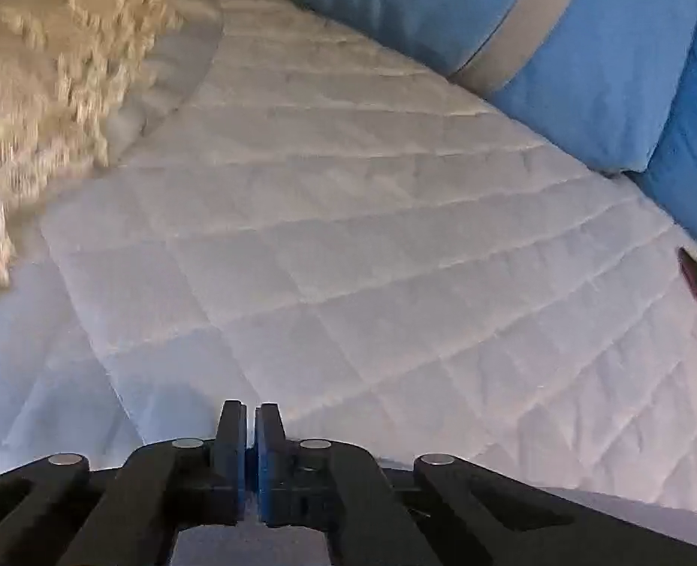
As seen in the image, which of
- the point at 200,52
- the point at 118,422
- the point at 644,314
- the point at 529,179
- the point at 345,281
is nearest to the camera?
the point at 118,422

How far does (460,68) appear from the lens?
46.5 cm

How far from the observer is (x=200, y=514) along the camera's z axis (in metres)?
0.09

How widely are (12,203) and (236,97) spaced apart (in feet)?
0.54

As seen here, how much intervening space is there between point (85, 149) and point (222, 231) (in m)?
0.07

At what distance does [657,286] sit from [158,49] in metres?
0.41

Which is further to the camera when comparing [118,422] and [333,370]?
[333,370]

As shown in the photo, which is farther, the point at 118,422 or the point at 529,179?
the point at 529,179

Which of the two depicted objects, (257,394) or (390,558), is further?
(257,394)

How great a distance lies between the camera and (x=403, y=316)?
260 mm

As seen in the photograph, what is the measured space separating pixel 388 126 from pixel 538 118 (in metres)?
0.19

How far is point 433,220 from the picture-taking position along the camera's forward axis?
1.075ft

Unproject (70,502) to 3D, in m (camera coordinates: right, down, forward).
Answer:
(-0.042, 0.035, 0.075)

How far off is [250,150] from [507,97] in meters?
0.29

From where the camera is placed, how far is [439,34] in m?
0.44

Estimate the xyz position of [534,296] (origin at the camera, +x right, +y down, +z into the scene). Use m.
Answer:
(0.113, 0.008, 0.327)

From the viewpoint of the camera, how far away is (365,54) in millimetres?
430

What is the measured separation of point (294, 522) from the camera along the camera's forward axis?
0.10 meters

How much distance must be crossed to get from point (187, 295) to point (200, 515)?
0.13 metres

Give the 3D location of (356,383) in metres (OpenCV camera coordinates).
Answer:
(0.004, 0.040, 0.220)

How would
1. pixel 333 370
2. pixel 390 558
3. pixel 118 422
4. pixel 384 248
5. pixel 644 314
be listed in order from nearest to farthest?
pixel 390 558 → pixel 118 422 → pixel 333 370 → pixel 384 248 → pixel 644 314

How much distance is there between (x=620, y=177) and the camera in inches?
20.83

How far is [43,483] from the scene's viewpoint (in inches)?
2.95
